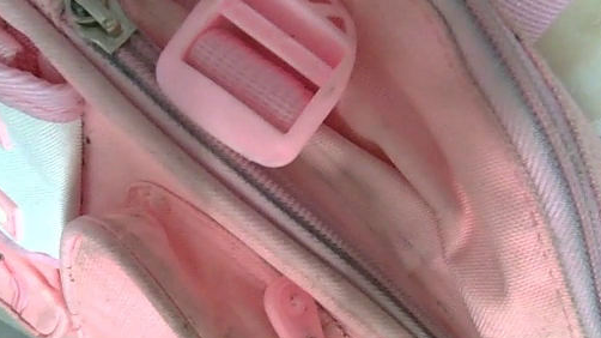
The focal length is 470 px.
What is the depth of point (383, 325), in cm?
12.3
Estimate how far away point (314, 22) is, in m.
0.098
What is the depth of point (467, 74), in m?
0.094
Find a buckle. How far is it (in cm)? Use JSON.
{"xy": [256, 66], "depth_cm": 9.9}
